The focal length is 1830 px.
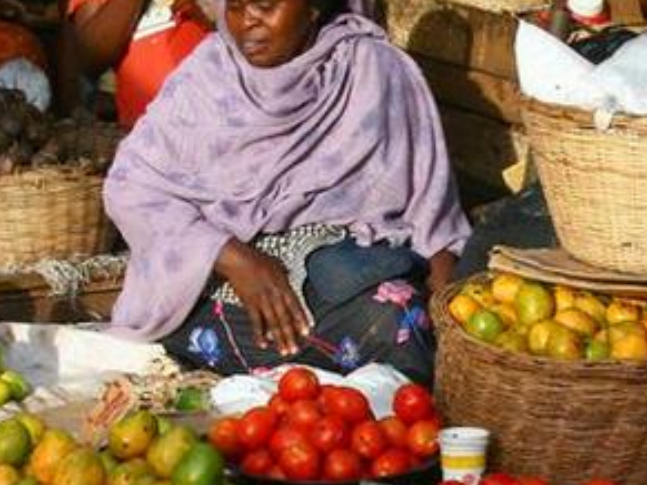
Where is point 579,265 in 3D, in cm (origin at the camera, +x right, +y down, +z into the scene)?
(58, 5, 414)

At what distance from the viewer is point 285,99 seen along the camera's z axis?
480 centimetres

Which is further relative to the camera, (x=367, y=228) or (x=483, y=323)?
(x=367, y=228)

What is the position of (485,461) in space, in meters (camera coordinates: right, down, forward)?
(0.33, 0.45, 3.77)

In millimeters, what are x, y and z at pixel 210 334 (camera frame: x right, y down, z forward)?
(-291, 239, 4789)

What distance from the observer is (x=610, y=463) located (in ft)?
12.5

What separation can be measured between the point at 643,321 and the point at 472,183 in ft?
6.20

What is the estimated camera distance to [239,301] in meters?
4.75

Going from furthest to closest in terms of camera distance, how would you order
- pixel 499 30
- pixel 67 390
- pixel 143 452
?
pixel 499 30 → pixel 67 390 → pixel 143 452

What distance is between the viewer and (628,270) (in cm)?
412

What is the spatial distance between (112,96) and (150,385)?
2.16 m

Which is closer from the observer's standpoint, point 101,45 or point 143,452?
point 143,452

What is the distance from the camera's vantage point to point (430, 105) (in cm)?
494

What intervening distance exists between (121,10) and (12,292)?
3.15 ft

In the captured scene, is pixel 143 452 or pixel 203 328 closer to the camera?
pixel 143 452

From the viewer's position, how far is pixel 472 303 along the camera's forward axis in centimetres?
401

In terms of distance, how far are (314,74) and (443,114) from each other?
1104 mm

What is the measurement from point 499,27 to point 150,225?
1.39m

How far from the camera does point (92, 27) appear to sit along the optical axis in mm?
5746

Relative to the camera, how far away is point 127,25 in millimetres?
5680

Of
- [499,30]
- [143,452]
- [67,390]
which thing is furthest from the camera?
[499,30]

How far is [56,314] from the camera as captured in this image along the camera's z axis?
536 cm

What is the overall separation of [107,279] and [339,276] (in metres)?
1.01
